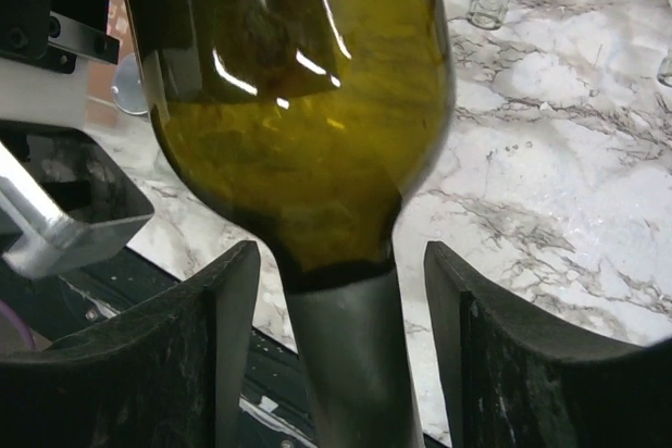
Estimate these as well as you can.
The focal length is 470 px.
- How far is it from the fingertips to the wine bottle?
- 3in.
